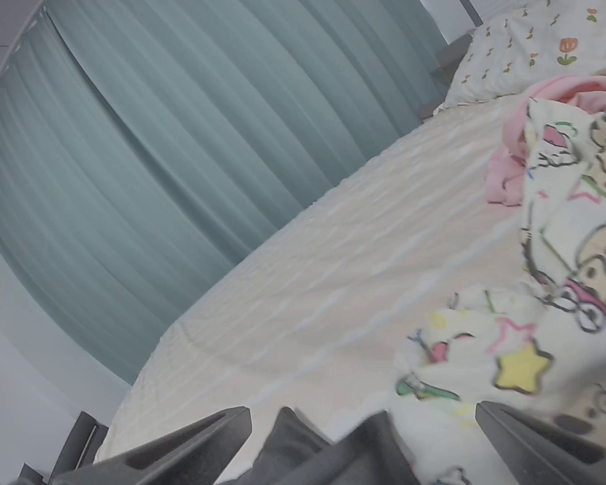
> Is the spot at pixel <147, 373> farther from the camera than the spot at pixel <445, 95>, or is it the other way around?
The spot at pixel <445, 95>
> Any idea how far the spot at pixel <402, 75> is from the spot at pixel <147, 373> (cm)? A rough figure will do.
178 cm
> how far away is the spot at pixel <154, 199> from the camera in this shot
(Unit: cm) A rough figure will do.
134 cm
> What depth would a depth sensor at the camera report for the spot at pixel <403, 282> (cm)? A rough figure will do.
22 cm
> Tell me which of the spot at pixel <402, 75> and the spot at pixel <338, 306> is more distant from the lens.
The spot at pixel <402, 75>
> Work out how far the spot at pixel <551, 135> is from the camera's viewpoint. (Unit: cm) A rough figure will do.
11 cm
